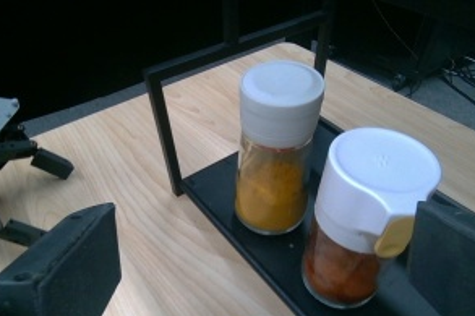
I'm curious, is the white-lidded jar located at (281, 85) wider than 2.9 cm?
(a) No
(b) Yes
(b)
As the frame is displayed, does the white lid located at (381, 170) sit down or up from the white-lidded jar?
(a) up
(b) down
(b)
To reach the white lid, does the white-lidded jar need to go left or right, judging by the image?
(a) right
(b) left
(a)
